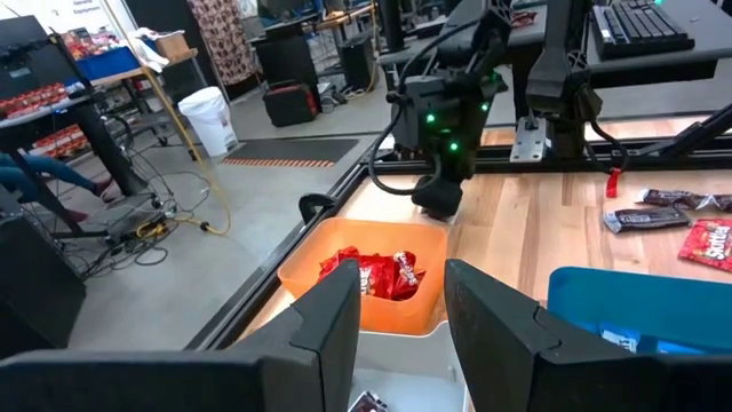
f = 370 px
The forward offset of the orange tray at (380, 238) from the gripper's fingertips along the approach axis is 0.359 meters.
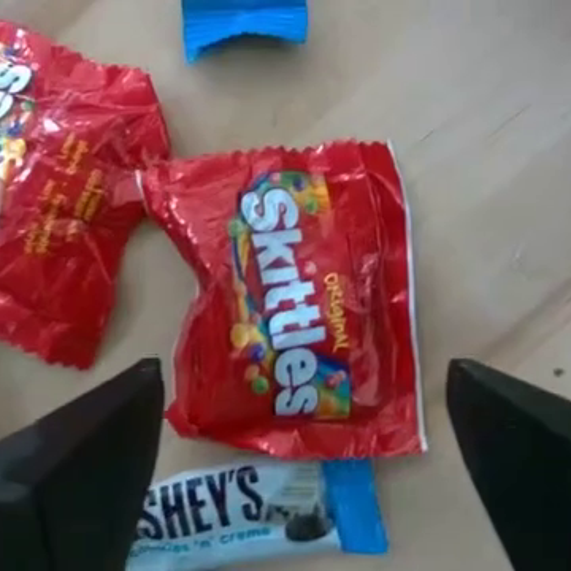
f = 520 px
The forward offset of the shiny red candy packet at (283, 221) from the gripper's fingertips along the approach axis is 0.023 meters.
